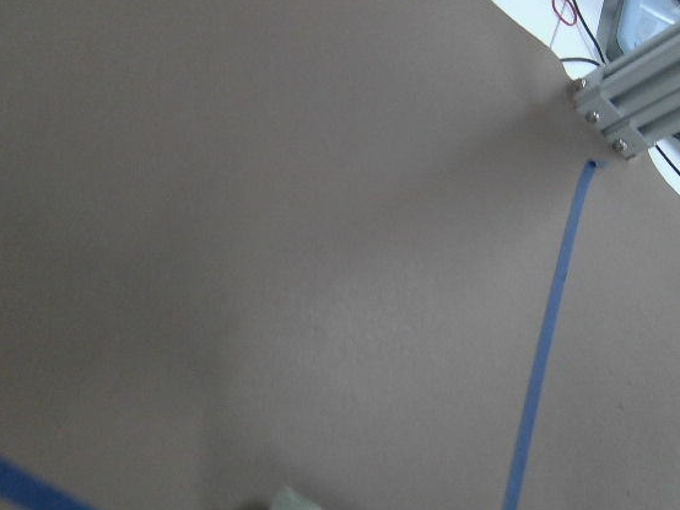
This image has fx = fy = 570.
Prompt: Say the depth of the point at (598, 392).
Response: I'd estimate 35.5 cm.

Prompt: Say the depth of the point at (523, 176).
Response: I'd estimate 38.4 cm.

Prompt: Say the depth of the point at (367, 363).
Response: I'd estimate 27.5 cm.

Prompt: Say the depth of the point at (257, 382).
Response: I'd estimate 24.3 cm.

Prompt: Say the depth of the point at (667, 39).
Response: I'd estimate 38.6 cm.

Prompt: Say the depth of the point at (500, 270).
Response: I'd estimate 34.4 cm.

